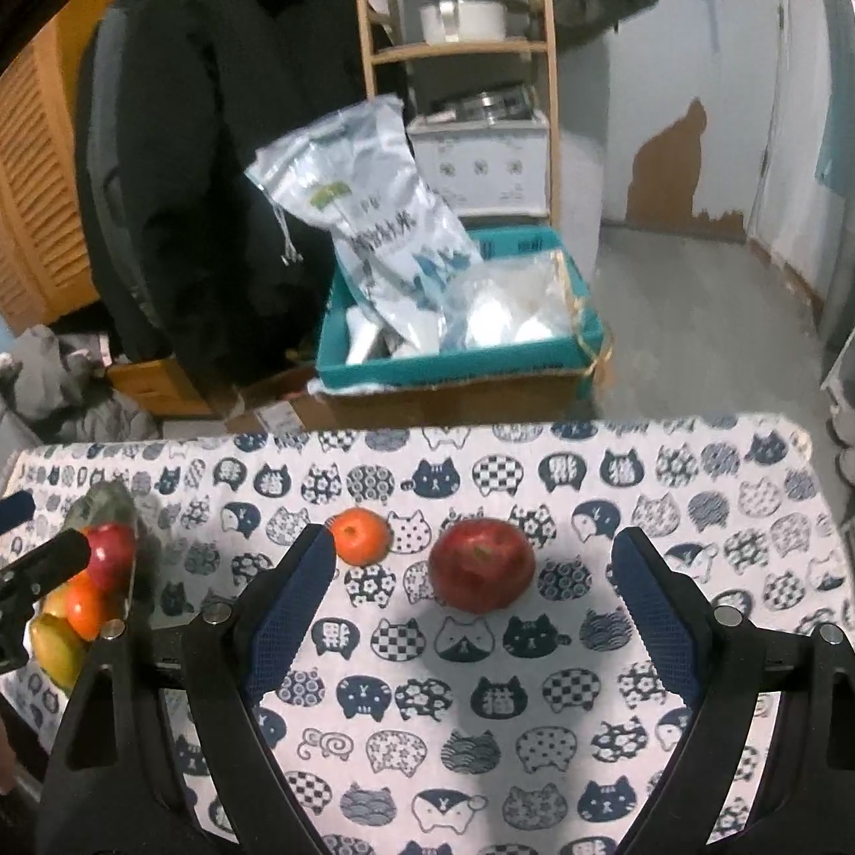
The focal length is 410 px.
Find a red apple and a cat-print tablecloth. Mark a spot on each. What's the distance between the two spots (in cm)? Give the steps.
Red apple: at (483, 564), depth ≈ 24.6 cm
Cat-print tablecloth: at (491, 724), depth ≈ 22.7 cm
Offset in the image plane ≈ 12.1 cm
Depth offset = 24.6 - 22.7 = 1.9 cm
Distance = √(offset in the image plane² + depth offset²) = √(12.1² + 1.9²) = 12.2 cm
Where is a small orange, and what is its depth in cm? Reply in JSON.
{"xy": [359, 537], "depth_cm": 28.0}
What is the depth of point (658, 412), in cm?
84.1
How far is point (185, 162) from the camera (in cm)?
34.7
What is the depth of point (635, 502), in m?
0.313
